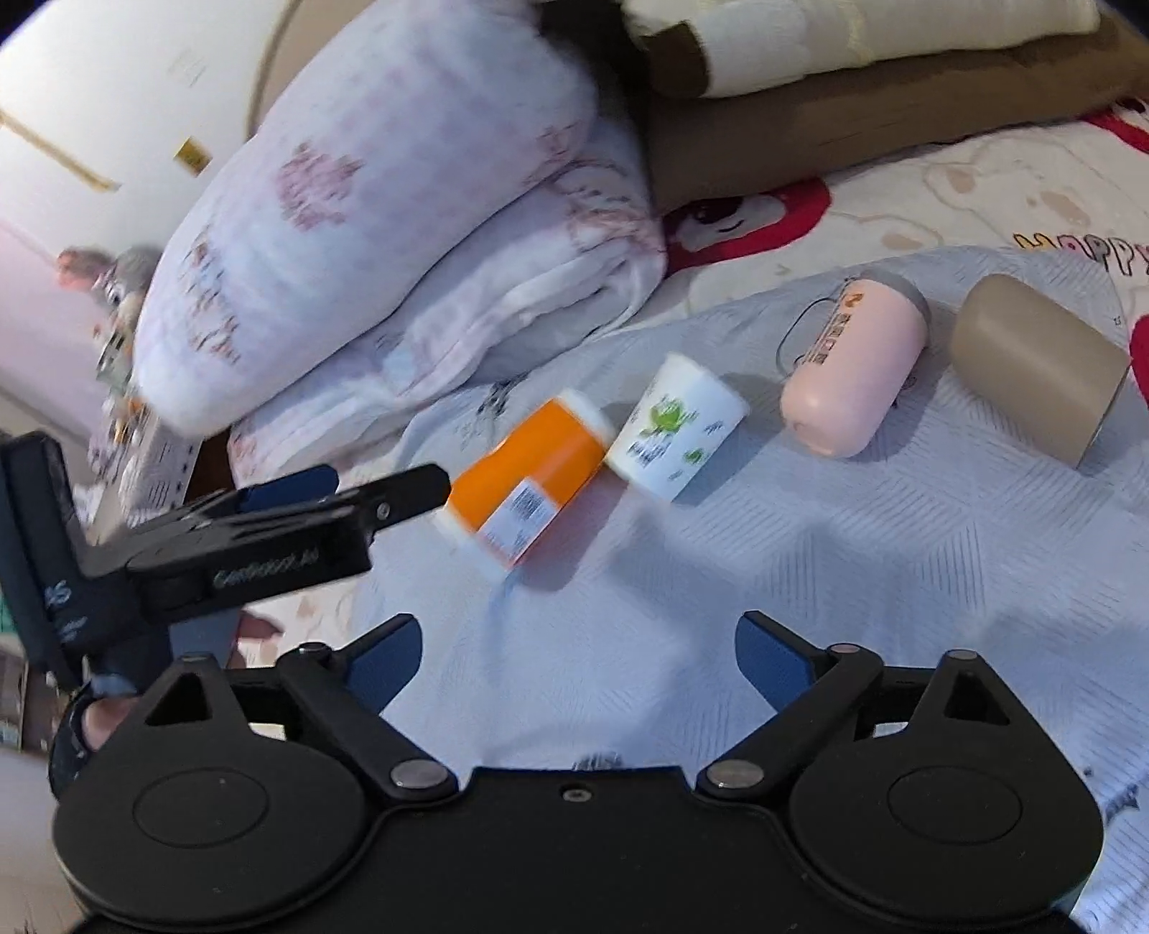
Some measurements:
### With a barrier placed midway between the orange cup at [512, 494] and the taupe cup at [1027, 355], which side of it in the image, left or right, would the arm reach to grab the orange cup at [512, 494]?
Left

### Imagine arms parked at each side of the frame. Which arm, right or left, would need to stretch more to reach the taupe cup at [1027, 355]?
Left

